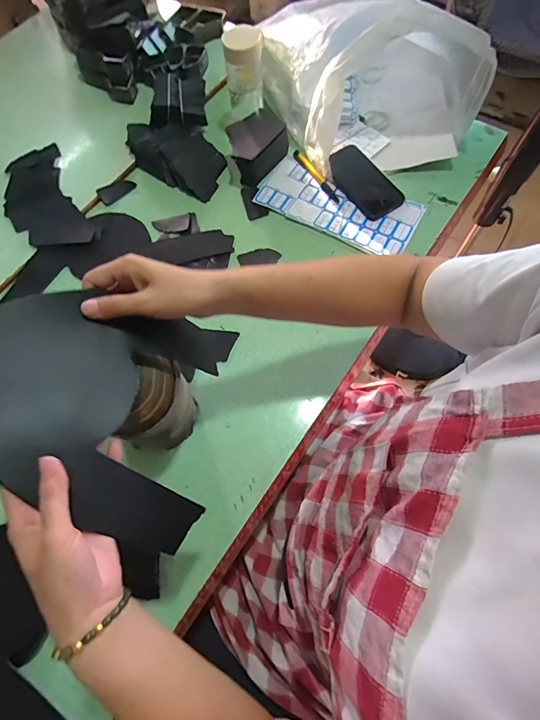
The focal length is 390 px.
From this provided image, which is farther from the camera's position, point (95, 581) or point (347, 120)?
point (347, 120)

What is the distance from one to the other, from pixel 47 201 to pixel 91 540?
589mm

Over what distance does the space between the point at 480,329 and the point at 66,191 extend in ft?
2.304

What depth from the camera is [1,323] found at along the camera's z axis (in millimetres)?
319

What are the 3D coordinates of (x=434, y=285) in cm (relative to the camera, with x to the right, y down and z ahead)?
(15.0, -6.8, 35.9)

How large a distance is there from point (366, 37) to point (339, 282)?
0.519 metres

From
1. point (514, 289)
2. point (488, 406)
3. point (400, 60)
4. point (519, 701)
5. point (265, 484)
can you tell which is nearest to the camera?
point (519, 701)

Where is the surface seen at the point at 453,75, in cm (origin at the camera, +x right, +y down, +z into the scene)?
(29.5, -45.7, 63.7)

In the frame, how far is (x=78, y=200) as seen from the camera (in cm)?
67.6

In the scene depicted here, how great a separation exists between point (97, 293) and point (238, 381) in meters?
0.244

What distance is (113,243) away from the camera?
645mm

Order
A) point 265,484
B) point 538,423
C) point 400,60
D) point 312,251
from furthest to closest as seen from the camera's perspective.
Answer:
point 400,60
point 312,251
point 265,484
point 538,423

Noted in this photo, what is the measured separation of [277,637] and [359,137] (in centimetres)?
79.1

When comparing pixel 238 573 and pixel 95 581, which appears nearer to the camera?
pixel 95 581

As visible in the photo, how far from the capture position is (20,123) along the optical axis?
0.742 metres

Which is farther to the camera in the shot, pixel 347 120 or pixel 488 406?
pixel 347 120

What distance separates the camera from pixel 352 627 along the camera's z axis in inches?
9.64

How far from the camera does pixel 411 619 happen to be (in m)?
0.207

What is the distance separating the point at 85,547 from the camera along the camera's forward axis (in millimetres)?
278

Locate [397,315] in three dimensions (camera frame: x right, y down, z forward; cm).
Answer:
(13.4, -4.7, 41.6)

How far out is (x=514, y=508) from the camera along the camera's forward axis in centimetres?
20.3

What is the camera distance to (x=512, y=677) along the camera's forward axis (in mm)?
170

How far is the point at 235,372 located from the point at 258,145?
37.8 cm
